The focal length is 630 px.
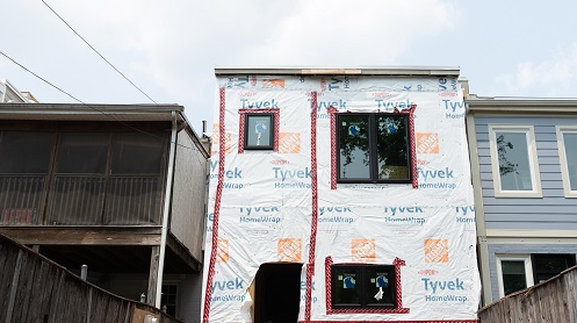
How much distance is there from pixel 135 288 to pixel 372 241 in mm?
8021

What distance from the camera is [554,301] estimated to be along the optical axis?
339 inches

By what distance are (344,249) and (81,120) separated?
6.49m

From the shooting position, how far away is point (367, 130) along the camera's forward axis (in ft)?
44.8

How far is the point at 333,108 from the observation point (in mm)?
13757

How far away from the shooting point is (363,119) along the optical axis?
13729 mm

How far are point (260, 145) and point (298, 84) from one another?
1.63 m

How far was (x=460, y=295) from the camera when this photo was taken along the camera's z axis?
12.4 meters

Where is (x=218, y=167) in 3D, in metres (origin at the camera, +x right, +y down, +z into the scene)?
(-1.45, 0.13, 13.38)

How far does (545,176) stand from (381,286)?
14.4ft

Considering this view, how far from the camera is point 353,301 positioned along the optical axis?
12545mm

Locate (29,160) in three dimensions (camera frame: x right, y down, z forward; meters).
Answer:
(-5.73, -0.02, 14.46)

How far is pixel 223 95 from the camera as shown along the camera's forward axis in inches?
547

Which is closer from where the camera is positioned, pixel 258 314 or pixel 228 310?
pixel 228 310

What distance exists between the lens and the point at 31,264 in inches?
281

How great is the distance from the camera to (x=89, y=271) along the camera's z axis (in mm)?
17700

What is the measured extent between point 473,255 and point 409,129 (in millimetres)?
2967

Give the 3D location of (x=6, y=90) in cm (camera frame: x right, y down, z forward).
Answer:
(-880, -224, 2037)

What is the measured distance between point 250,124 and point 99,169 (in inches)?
138

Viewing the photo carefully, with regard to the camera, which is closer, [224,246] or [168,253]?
[224,246]
